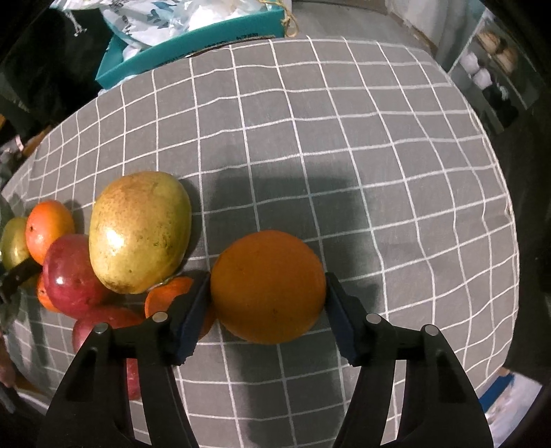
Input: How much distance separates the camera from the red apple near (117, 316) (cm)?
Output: 10.0 cm
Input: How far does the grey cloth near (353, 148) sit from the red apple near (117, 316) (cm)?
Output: 20.7 cm
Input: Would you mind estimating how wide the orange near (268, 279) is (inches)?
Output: 2.2 in
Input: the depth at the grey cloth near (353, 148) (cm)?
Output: 15.1 cm
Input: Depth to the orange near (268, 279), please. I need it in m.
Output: 0.089 m
